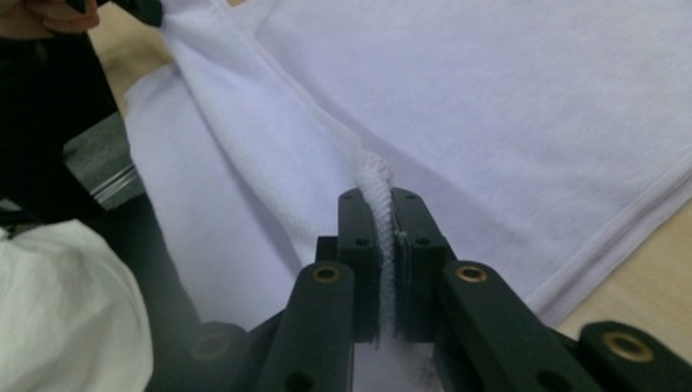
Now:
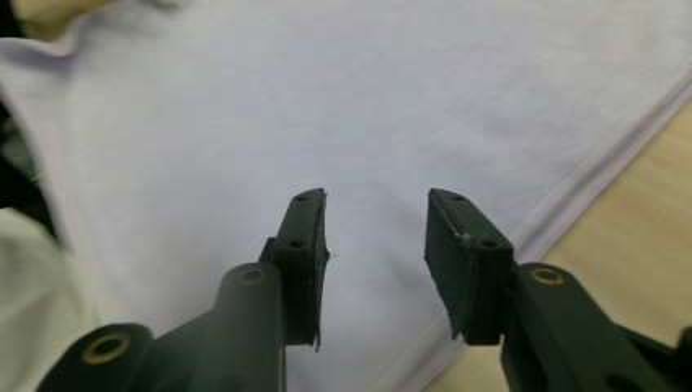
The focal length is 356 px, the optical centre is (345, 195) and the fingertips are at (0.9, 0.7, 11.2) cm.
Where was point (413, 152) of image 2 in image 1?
[467, 177]
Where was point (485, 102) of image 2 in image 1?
[538, 131]
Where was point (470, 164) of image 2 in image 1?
[525, 189]
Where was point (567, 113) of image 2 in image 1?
[626, 143]
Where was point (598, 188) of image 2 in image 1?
[660, 219]
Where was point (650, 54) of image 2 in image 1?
out of view
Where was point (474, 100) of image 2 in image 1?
[527, 129]
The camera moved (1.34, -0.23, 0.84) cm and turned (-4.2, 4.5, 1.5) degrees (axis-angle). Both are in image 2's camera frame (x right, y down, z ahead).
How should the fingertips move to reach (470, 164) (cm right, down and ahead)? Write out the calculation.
In image 1: (525, 189)
Lens distortion: small
With the camera's turn undone = (525, 189) rotated by (4.2, -4.5, -1.5) degrees = (491, 159)
Shift in x = 491 - 470 = 21 px
Pixels from centre = 491 - 345 = 146 px
Depth = (focal length * move right - pixels from centre * move ahead) / shift = (356 * 1.34 - 146 * 0.84) / 21 = (477.04 - 122.64) / 21 = 354.4 / 21 = 16.9 cm
Right of the camera = (x - centre x) * depth / focal length = (470 - 345) * 16.9 / 356 = 5.9 cm
Down from the camera = (y - centre y) * depth / focal length = (164 - 195) * 16.9 / 356 = -1.5 cm
From the fingertips = (right, down, depth) - fingertips = (5.9, -1.5, 16.9) - (0.9, 0.7, 11.2) = (5.0, -2.2, 5.7) cm
Would the fingertips close on that exact spot? no
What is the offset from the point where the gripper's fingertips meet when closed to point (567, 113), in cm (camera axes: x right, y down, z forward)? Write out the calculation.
In image 1: (626, 143)
Lens distortion: small, but the shift is too small to rely on once the turn is undone
Depth ~ 17.8 cm
Right of the camera = (x - centre x) * depth / focal length = (567 - 345) * 17.8 / 356 = 11.1 cm
Down from the camera = (y - centre y) * depth / focal length = (113 - 195) * 17.8 / 356 = -4.1 cm
From the fingertips = (right, down, depth) - fingertips = (11.1, -4.1, 17.8) - (0.9, 0.7, 11.2) = (10.2, -4.8, 6.6) cm
Would the fingertips close on that exact spot? no
